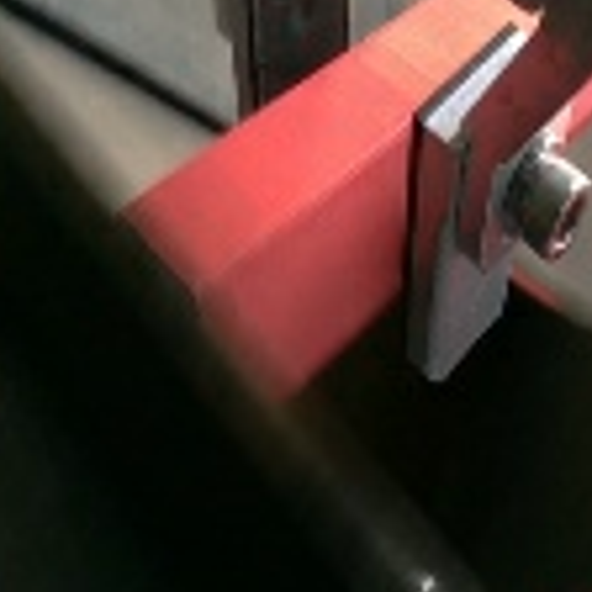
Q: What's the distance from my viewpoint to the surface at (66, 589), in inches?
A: 4.4
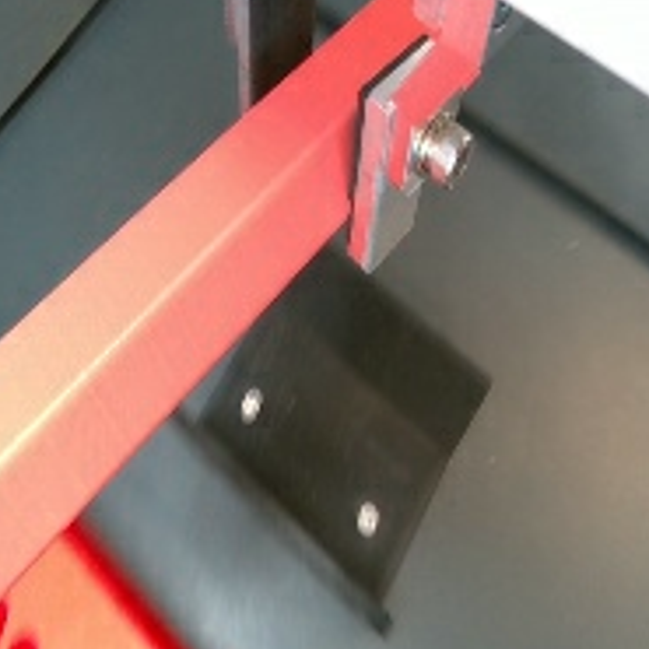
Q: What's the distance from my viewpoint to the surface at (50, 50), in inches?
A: 14.1
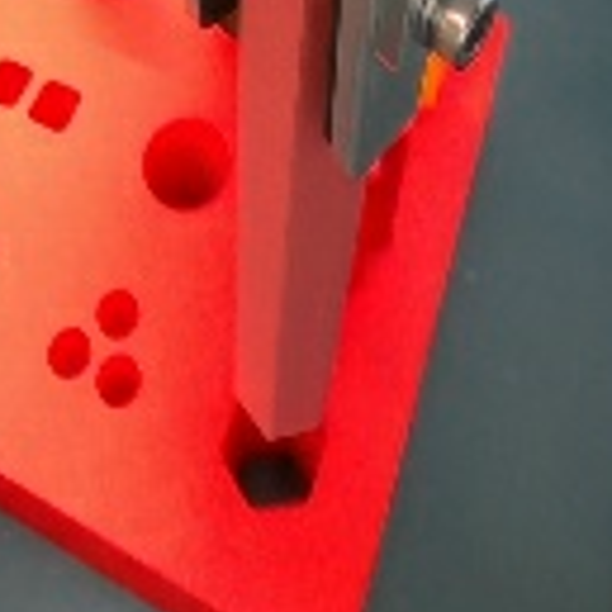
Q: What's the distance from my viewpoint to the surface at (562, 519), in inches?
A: 12.0
